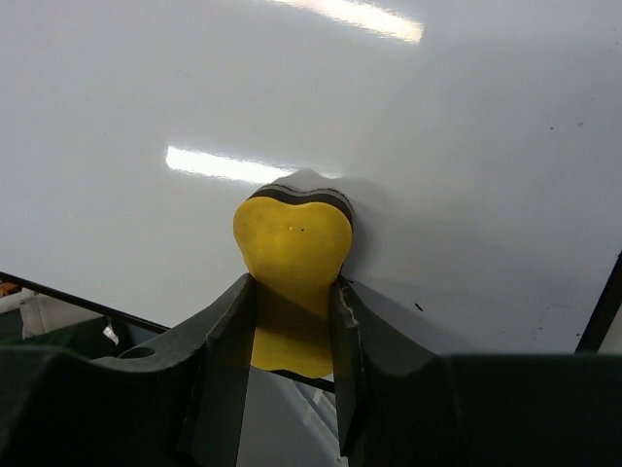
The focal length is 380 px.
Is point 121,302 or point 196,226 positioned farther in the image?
point 121,302

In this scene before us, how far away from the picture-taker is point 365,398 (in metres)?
0.064

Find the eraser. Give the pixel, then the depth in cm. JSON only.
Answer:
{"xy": [292, 243], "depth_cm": 12.3}

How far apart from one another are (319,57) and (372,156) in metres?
0.039

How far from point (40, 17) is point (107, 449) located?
0.604 ft

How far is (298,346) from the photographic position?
0.464 ft

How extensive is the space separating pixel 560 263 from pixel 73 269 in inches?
8.87

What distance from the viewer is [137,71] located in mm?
152

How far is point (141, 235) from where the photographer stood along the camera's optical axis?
0.180m

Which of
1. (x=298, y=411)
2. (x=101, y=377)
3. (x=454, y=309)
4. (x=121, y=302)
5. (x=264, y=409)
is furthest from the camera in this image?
(x=264, y=409)

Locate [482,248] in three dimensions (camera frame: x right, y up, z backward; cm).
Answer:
(6.3, -0.3, -14.0)

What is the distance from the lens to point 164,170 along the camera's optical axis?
16.4 cm

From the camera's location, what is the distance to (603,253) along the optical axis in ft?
0.394

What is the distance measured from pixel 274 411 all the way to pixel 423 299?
0.796ft

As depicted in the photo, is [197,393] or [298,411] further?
[298,411]

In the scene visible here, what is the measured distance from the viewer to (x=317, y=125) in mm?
141

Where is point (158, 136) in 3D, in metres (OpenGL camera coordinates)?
(-0.064, 0.043, -0.159)

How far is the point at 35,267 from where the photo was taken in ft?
0.695

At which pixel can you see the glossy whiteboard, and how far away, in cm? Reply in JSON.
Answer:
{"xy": [407, 146], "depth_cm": 13.6}
